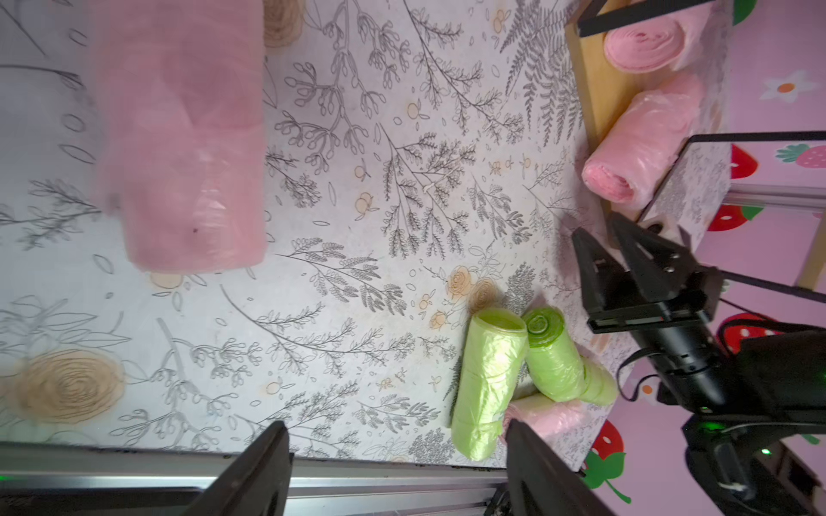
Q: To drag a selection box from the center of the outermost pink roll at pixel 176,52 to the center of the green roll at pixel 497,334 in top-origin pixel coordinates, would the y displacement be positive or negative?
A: positive
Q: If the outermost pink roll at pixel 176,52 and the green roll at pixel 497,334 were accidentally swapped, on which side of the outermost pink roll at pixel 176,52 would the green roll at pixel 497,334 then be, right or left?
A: left
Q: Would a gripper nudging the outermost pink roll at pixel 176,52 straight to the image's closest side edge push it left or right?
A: left
